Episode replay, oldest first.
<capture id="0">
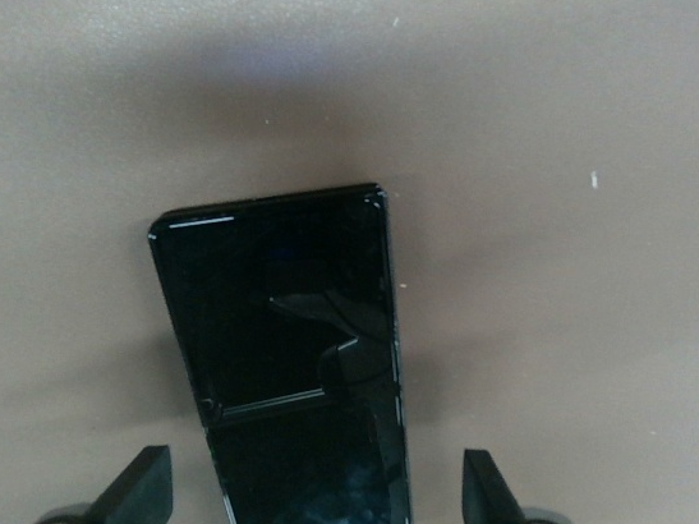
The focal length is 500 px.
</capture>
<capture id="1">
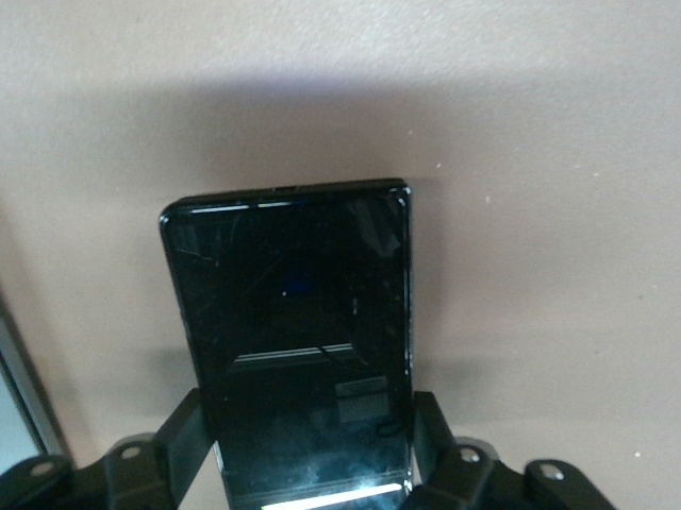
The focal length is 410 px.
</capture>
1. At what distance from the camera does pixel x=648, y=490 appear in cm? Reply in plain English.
The camera is 17.2 cm from pixel x=648, y=490.
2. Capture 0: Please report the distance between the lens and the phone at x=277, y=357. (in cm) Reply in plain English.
16.4 cm.
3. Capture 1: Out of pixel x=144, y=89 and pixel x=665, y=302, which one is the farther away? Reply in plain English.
Pixel x=665, y=302, it's more distant.
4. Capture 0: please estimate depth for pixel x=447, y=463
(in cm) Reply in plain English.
Pixel x=447, y=463 sits about 20.6 cm away.
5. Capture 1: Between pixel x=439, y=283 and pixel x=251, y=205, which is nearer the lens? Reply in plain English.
Pretty sure it's pixel x=251, y=205.
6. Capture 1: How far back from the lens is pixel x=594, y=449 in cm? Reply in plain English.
It's 16.5 cm away.
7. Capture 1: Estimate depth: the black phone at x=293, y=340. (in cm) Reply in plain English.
12.9 cm or so.
